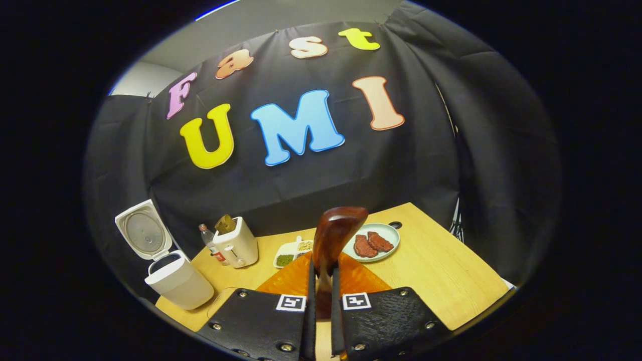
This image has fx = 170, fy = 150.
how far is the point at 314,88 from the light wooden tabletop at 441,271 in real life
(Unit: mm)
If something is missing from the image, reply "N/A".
909 millimetres.
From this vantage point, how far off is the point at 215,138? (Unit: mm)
646 millimetres.
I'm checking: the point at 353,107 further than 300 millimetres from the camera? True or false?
True.
